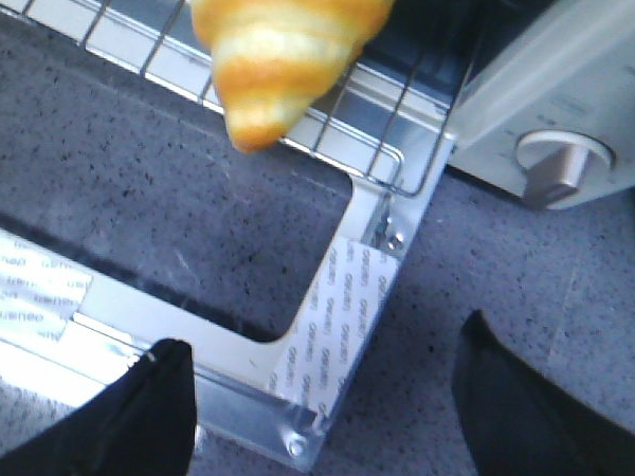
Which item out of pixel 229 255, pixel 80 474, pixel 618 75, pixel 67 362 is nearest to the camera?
pixel 80 474

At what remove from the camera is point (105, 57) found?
8.68 inches

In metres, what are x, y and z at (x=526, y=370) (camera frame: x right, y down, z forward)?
(0.037, 0.023, 0.094)

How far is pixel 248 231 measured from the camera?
262mm

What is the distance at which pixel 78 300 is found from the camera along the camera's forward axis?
0.211m

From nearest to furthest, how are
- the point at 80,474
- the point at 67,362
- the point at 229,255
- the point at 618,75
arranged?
1. the point at 80,474
2. the point at 618,75
3. the point at 67,362
4. the point at 229,255

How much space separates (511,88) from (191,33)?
137 mm

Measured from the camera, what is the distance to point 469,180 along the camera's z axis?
0.952 feet

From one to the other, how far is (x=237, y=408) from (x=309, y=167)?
12.5 cm

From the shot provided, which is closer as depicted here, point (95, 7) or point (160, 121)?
point (95, 7)

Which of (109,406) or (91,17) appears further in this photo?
(91,17)

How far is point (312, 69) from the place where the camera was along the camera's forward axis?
0.168 metres

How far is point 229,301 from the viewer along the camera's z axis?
0.834ft

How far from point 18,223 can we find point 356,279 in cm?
15.8

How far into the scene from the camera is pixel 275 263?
26.1 centimetres

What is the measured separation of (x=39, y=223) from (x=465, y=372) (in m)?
0.213

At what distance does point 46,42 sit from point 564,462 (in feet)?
0.925

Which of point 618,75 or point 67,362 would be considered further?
point 67,362

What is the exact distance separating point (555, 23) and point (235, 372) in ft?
0.560

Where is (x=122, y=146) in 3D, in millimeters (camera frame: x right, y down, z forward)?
(-96, -45, 257)

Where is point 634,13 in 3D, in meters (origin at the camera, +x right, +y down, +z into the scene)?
(0.082, -0.058, 0.136)

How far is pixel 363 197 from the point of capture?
0.238 m

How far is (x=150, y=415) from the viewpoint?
0.297 feet
